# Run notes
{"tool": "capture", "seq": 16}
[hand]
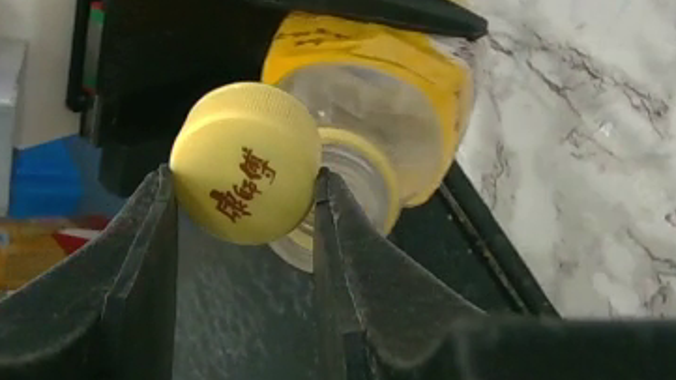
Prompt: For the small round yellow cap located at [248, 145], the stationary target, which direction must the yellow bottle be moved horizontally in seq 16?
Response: left

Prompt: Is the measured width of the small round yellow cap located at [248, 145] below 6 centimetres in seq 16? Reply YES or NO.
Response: YES

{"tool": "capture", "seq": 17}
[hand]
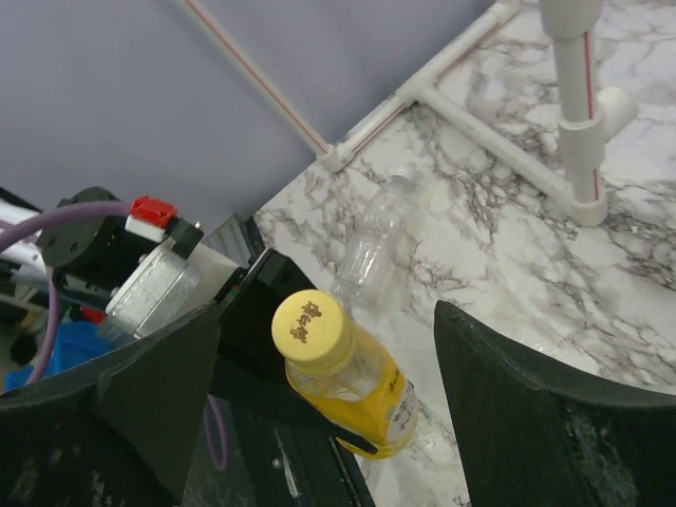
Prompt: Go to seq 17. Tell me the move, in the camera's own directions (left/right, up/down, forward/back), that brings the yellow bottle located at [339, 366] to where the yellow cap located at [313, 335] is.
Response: 1.0 centimetres to the left, 1.4 centimetres up and 0.9 centimetres back

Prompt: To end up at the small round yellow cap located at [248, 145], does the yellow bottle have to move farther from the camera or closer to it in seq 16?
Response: closer

